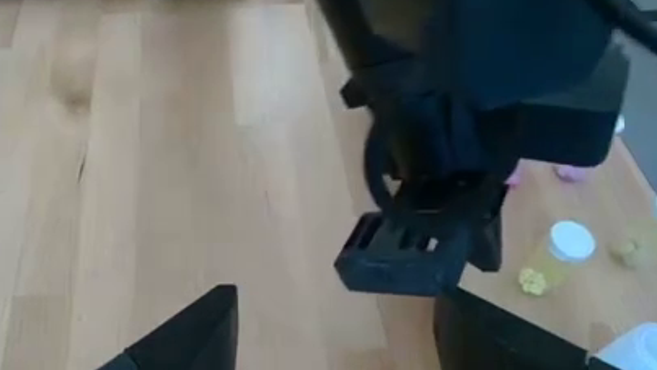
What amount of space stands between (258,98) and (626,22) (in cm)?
41.3

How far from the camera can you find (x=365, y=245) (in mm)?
239

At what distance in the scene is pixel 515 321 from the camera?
0.09 metres

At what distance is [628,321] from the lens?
1.224ft

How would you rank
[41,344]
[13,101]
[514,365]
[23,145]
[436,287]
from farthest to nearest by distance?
[13,101]
[23,145]
[41,344]
[436,287]
[514,365]

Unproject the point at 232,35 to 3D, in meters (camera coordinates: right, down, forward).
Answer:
(-0.110, -0.169, 0.600)

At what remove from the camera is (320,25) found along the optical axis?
0.62 metres

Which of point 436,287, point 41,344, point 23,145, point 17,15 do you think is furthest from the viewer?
point 17,15

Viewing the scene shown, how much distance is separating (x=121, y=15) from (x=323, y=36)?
237mm

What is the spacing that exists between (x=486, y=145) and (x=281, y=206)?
240 millimetres

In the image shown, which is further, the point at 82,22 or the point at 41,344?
the point at 82,22

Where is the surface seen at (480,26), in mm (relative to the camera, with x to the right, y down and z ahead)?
(42, -44, 155)

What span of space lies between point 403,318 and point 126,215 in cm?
24.7

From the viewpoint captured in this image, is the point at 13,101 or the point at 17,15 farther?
the point at 17,15

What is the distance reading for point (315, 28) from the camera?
0.62m

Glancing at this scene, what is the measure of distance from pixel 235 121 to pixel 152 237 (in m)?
0.15

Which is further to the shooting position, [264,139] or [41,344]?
[264,139]

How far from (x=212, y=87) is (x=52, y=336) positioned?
289 mm

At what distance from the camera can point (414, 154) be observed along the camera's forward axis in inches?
10.22

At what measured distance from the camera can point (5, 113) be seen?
502 millimetres

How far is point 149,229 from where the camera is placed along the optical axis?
436 mm

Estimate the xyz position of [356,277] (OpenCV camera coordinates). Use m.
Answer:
(0.012, 0.042, 0.237)

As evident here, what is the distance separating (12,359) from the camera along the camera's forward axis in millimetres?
359
